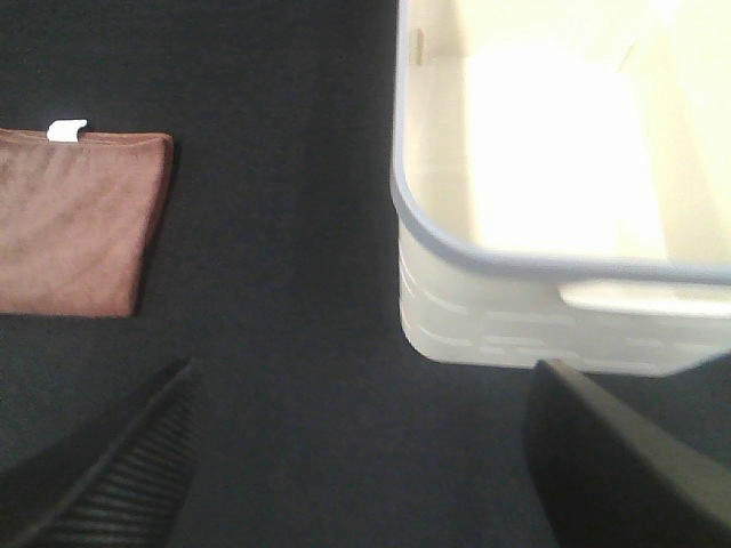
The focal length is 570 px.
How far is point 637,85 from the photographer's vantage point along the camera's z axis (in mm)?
554

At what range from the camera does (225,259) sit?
1.560 feet

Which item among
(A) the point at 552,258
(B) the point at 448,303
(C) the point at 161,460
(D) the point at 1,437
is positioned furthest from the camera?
(D) the point at 1,437

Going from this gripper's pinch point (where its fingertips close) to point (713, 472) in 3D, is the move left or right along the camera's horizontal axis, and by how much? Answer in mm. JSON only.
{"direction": "right", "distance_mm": 47}

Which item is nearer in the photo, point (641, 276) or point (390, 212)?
point (641, 276)

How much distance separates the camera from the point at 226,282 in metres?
0.47

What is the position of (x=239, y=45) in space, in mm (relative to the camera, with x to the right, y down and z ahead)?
(-129, -214, 588)

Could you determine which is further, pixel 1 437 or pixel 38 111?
pixel 38 111

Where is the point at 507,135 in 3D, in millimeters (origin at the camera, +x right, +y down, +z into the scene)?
(133, -112, 536)

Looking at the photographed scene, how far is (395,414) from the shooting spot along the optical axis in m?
0.42

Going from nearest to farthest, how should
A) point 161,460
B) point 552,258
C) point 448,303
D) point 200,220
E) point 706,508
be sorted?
point 706,508 < point 161,460 < point 552,258 < point 448,303 < point 200,220

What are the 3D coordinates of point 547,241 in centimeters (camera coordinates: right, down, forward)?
(15.4, -1.1, 48.5)

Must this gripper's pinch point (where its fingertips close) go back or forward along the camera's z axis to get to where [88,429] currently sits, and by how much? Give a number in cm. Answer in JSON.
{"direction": "back", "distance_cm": 3.3}

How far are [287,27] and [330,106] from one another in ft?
0.38

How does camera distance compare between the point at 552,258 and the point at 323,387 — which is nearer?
the point at 552,258

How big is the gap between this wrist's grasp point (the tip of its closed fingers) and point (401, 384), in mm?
317

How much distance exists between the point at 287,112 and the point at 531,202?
0.24m

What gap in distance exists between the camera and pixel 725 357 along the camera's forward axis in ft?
1.45

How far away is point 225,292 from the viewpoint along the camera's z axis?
46.2 centimetres

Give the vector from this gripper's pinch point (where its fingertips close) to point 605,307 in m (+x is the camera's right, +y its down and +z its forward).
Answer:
(0.114, -0.006, 0.153)

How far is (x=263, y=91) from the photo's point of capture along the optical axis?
1.837 feet

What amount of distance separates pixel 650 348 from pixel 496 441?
0.406 ft

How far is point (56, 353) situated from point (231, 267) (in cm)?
14.4

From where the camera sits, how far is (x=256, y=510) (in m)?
0.39

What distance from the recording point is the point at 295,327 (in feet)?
1.47

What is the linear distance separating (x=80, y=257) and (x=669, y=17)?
0.54 metres
